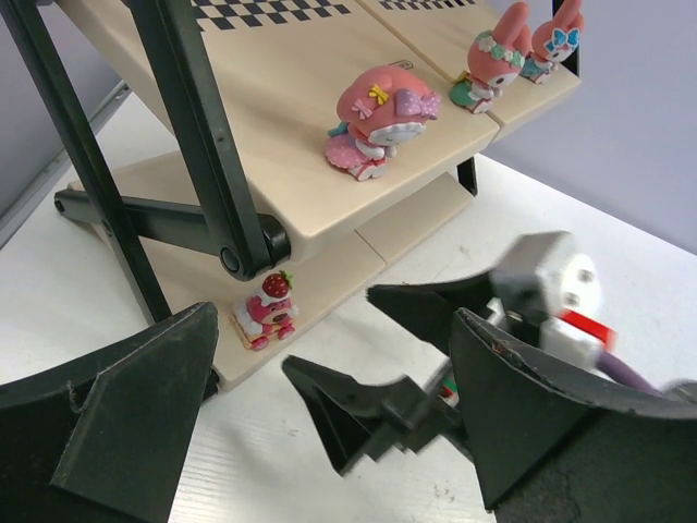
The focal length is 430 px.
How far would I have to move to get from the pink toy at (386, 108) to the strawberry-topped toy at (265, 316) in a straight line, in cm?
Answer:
20.8 cm
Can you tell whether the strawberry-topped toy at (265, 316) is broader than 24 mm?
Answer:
yes
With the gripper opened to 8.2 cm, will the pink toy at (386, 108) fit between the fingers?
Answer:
yes
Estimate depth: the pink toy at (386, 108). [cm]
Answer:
20.0 cm
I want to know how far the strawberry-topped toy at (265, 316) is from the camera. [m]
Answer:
0.351 m
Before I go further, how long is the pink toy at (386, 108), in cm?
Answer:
6.1 cm
